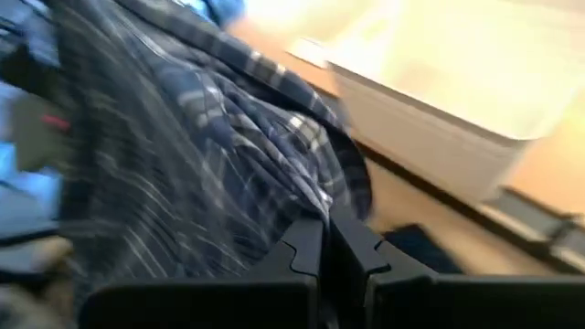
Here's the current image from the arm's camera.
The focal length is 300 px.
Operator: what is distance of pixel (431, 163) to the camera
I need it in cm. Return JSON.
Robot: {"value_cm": 53.2}
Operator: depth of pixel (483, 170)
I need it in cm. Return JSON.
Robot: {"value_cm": 43.5}
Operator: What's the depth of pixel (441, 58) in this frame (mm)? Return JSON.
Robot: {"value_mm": 701}
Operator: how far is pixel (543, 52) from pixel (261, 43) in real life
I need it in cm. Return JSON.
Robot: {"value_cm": 78.2}
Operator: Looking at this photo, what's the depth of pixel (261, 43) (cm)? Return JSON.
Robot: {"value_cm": 102.3}
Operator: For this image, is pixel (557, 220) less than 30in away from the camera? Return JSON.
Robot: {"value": true}
